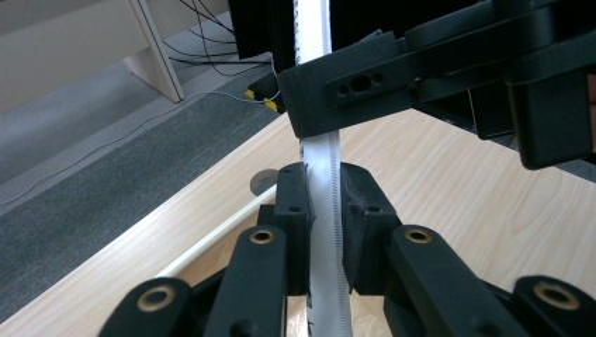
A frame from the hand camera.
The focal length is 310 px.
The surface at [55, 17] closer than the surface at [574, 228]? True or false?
False
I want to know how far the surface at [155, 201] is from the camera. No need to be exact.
123 centimetres
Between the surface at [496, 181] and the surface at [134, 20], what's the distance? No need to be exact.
155 centimetres
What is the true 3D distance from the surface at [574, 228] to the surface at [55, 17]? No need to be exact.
162 centimetres
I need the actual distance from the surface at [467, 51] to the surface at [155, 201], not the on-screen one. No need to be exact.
132 centimetres
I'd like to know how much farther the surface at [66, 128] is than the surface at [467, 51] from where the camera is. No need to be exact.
154 centimetres
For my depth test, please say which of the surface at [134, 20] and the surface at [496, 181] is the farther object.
The surface at [134, 20]
